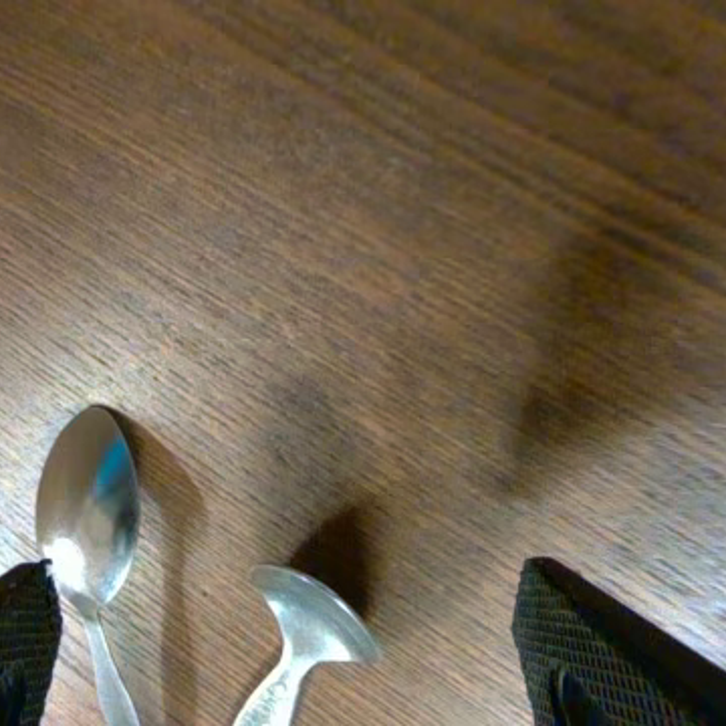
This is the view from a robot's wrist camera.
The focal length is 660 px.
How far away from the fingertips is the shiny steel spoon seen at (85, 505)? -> 5.9 cm
